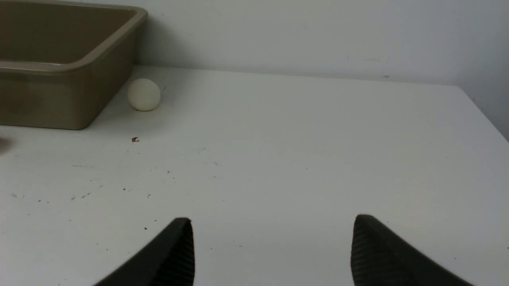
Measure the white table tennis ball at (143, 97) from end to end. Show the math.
Actual size ≈ 4.1 cm
Edges: (143, 78), (143, 111)
Size in the image = 111 - 78 = 33 px
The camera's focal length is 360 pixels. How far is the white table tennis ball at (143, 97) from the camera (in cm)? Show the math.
Distance = focal length · actual size / size in the image = 360 · 4.1 / 33 = 44.7 cm
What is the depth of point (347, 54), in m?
0.58
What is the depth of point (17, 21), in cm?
52.9
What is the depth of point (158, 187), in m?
0.36
